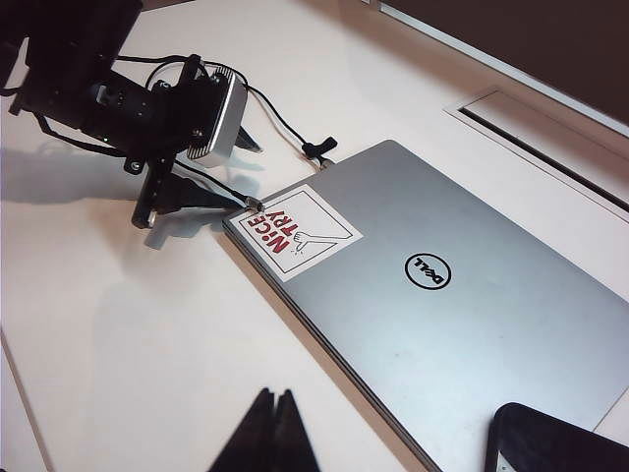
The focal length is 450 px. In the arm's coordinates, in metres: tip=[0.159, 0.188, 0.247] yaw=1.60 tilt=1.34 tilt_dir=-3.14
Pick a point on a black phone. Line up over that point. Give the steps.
Black phone: pixel (554, 442)
Where the gripper would land: below the image
Offset right in the image: about 0.178 m
Offset up in the image: about 0.072 m
Image right, in the arm's axes = (cos(yaw), sin(yaw)) = (cos(1.60), sin(1.60)) = (-0.029, 1.000)
Image up, in the arm's axes = (-sin(yaw), cos(yaw)) = (-1.000, -0.029)
Move = offset right * image right + offset up * image up = 0.178 * (-0.029, 1.000) + 0.072 * (-1.000, -0.029) = (-0.077, 0.176) m
New position = tip + move = (0.159, 0.188) + (-0.077, 0.176) = (0.082, 0.364) m
Length of the move = sqrt((-0.077)^2 + 0.176^2) = 0.192 m
Lined up before moving (within 0.02 m)? 0.192 >= 0.02, so no
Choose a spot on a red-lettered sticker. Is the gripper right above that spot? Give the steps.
Red-lettered sticker: pixel (296, 227)
Where the gripper would land: below the image
Offset right in the image: about 0.001 m
Offset up in the image: about 0.261 m
Image right, in the arm's axes = (cos(yaw), sin(yaw)) = (cos(1.60), sin(1.60)) = (-0.029, 1.000)
Image up, in the arm's axes = (-sin(yaw), cos(yaw)) = (-1.000, -0.029)
Move = offset right * image right + offset up * image up = 0.001 * (-0.029, 1.000) + 0.261 * (-1.000, -0.029) = (-0.261, -0.007) m
New position = tip + move = (0.159, 0.188) + (-0.261, -0.007) = (-0.102, 0.181) m
Length of the move = sqrt((-0.261)^2 + (-0.007)^2) = 0.261 m
Lined up (within 0.02 m)? 0.261 >= 0.02, so no
